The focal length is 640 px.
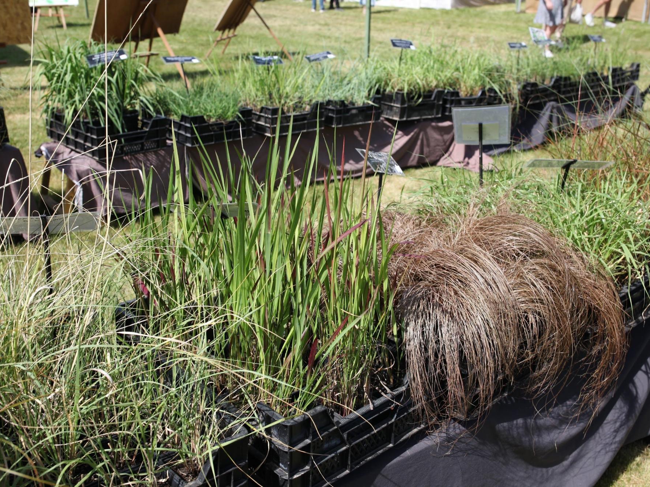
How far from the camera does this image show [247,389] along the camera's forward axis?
5.16 ft

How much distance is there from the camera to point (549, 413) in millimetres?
1976

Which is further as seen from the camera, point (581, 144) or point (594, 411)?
point (581, 144)

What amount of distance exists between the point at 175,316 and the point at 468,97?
390 centimetres

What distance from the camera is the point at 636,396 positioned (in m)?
2.31

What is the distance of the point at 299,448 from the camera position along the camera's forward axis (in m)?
1.44

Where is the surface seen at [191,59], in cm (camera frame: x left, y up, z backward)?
(90, 123, -427)

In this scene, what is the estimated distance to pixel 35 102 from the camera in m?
6.60

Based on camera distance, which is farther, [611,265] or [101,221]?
[611,265]

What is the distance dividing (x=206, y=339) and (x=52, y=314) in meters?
0.39

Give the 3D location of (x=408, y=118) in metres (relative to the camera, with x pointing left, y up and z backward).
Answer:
(-0.65, 0.97, -4.98)

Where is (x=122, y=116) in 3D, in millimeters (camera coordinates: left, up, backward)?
(1196, 751, -3765)

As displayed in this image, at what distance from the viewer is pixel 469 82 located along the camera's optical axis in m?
5.18

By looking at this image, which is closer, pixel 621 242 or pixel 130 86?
pixel 621 242

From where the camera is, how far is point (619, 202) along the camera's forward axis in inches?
94.0

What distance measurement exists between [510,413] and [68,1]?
5132mm

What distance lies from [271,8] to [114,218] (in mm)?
12335

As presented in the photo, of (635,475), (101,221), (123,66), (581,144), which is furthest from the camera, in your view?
(123,66)

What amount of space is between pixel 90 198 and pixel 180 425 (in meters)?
2.84

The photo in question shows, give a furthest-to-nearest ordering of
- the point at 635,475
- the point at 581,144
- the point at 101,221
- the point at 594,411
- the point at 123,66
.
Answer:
1. the point at 123,66
2. the point at 581,144
3. the point at 635,475
4. the point at 594,411
5. the point at 101,221

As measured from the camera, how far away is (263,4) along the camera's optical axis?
1572cm

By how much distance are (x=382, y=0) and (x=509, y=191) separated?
15.0 m

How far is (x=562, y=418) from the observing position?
203 cm
